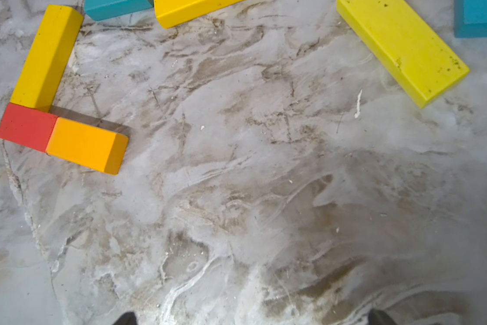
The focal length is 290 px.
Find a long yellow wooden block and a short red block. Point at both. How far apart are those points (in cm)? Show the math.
Long yellow wooden block: pixel (38, 82), depth: about 25.1 cm
Short red block: pixel (26, 126), depth: about 24.3 cm
Difference across the image: about 3.6 cm
Depth difference = 25.1 - 24.3 = 0.8 cm
Total distance = sqrt(difference across the image^2 + depth difference^2) = sqrt(3.6^2 + 0.8^2) = 3.7 cm
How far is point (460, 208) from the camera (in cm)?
16.6
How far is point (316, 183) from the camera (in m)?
0.189
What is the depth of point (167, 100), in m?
0.230
